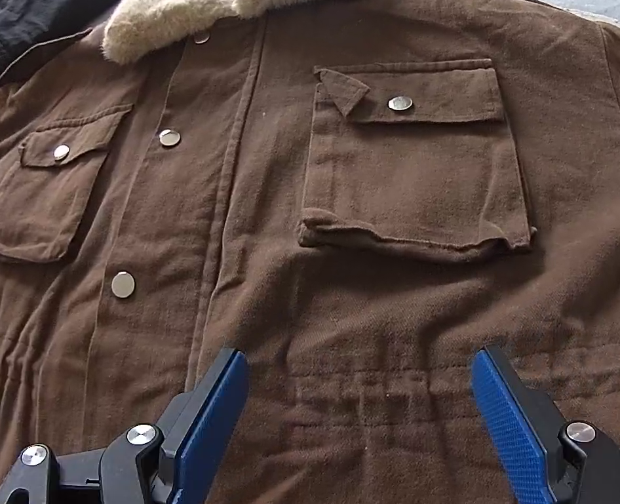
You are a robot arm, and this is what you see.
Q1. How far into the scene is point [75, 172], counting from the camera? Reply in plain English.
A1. The distance between the lens and point [75, 172] is 268 mm.

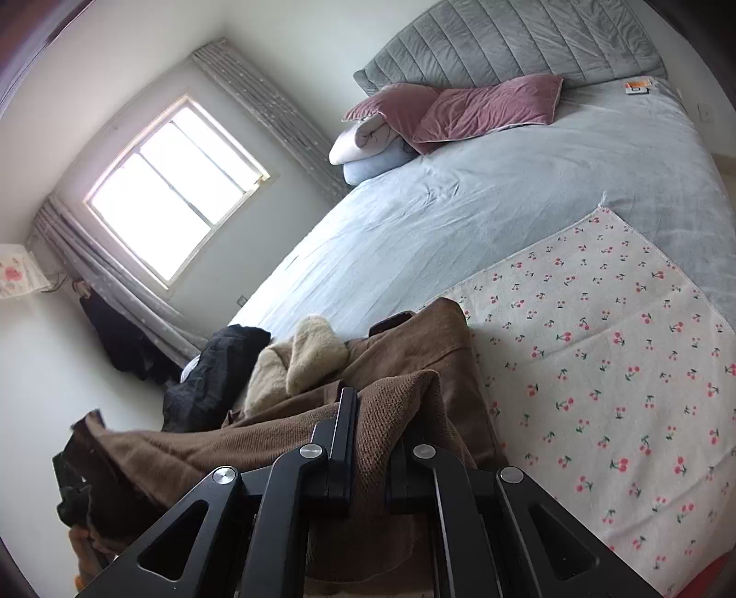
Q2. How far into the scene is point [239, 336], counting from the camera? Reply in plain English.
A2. The distance between the lens and point [239, 336] is 801 mm.

